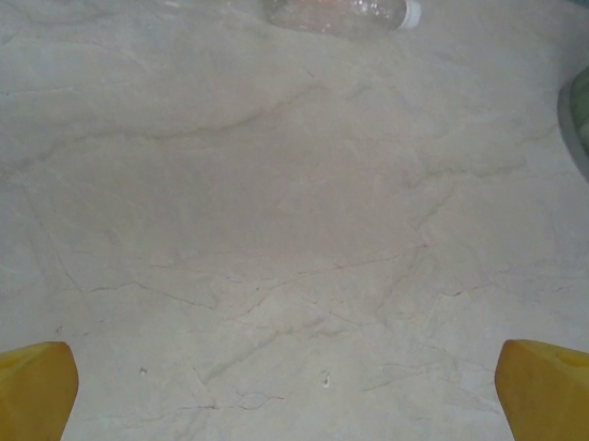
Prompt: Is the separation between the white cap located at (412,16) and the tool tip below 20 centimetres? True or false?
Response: false

